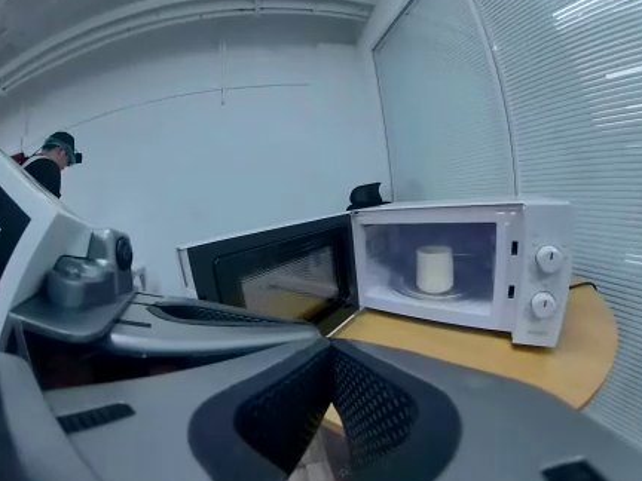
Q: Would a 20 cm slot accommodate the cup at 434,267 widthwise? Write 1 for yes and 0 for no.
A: 1
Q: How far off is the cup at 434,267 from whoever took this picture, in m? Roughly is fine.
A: ~0.48 m
